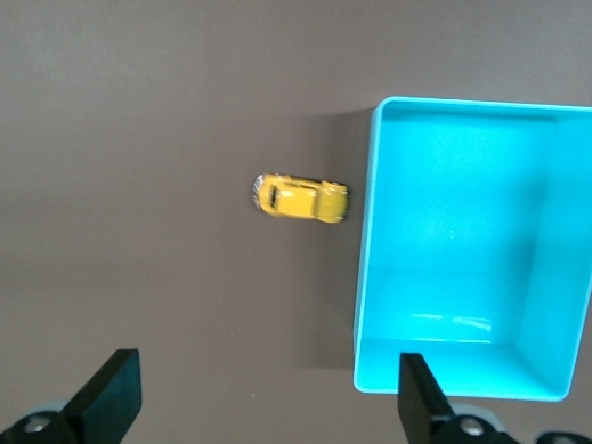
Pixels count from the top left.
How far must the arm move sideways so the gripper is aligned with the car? About 1.2 centimeters to the right, I think.
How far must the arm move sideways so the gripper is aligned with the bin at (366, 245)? About 8.2 centimeters to the right, I think.
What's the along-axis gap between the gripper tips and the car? Roughly 35.2 centimeters.
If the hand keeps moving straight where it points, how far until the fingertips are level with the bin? About 30.9 centimeters along the axis.
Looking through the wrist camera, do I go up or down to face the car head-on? The gripper should go up.
